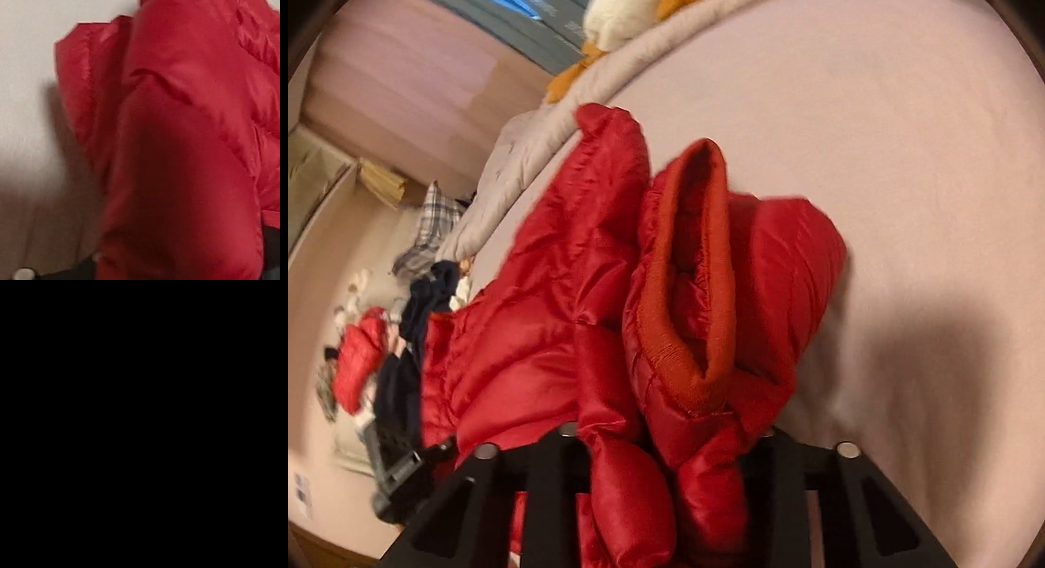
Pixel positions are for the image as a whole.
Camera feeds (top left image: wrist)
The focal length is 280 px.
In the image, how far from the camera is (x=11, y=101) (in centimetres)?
15.7

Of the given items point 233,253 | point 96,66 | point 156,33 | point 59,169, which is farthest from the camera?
point 59,169

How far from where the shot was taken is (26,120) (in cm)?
15.7

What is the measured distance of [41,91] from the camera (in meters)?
0.168

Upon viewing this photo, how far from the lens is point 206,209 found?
0.066m

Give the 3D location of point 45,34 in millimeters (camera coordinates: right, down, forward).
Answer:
(-73, -75, 185)

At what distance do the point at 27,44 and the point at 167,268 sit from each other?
0.567 ft

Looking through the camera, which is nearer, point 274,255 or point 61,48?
point 274,255

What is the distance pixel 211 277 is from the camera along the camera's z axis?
0.196ft

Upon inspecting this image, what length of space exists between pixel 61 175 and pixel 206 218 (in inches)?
4.30

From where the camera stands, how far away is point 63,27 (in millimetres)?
193

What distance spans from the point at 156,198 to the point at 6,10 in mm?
190

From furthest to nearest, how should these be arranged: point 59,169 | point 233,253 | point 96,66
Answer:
point 59,169
point 96,66
point 233,253

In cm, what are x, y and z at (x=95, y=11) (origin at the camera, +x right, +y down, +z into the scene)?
(-4.2, -10.7, 21.3)

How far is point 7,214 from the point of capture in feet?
0.436

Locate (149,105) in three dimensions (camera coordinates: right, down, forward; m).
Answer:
(0.003, -0.010, 0.082)

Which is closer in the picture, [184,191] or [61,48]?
[184,191]

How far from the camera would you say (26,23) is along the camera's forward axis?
0.592 ft

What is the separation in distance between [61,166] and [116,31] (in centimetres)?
8.1

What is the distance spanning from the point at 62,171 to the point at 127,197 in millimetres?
92

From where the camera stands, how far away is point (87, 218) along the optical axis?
0.151 metres

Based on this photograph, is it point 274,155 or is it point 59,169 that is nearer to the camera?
point 274,155

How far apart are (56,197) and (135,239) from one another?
0.093m
